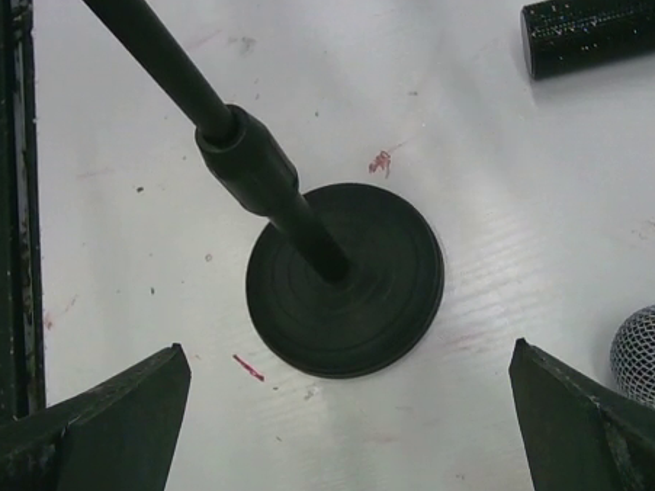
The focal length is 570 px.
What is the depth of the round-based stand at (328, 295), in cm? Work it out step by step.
Actual size ≈ 10.7 cm
Edges: (269, 345), (423, 219)
Size in the image = √((423 - 269)² + (345 - 219)²) = 199 px
Depth = focal length × actual size / size in the image = 570 × 10.7 / 199 = 30.6 cm
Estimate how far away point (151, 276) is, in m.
0.349
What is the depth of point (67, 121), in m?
0.409
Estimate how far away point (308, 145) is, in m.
0.353
